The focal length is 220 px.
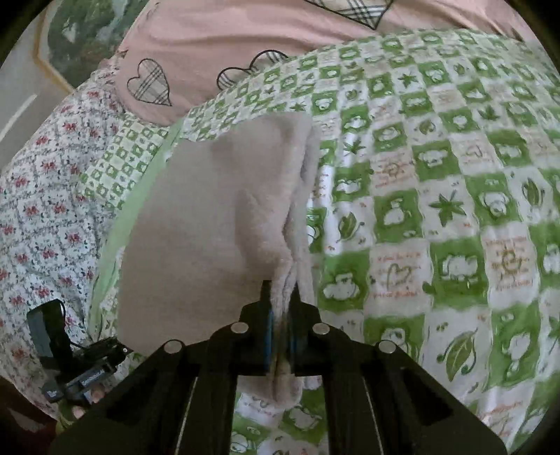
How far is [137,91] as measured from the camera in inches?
19.29

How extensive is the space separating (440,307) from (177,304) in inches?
7.33

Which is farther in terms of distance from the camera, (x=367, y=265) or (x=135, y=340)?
(x=135, y=340)

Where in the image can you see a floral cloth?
(46, 209)

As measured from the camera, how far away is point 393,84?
198 millimetres

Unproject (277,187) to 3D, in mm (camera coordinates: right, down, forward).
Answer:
(-1, -34, 162)

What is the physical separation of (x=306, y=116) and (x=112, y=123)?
77.2 centimetres

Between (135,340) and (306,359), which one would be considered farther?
(135,340)

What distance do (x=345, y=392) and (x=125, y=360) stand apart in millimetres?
345

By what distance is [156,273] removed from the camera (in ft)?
0.583

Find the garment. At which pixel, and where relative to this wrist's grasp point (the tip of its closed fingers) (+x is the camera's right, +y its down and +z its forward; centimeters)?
[209, 228], offset (-5.8, -3.9, 4.5)

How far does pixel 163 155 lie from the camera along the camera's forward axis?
521 millimetres

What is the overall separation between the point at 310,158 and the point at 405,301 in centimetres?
15.6

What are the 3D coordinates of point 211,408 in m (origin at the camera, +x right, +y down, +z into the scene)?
(-0.018, 0.047, 0.041)

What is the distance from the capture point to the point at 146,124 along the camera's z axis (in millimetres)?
595

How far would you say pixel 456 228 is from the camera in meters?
0.106

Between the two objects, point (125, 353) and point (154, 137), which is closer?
point (125, 353)

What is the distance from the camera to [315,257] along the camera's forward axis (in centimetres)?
17.3

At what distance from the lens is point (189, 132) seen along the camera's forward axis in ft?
1.574
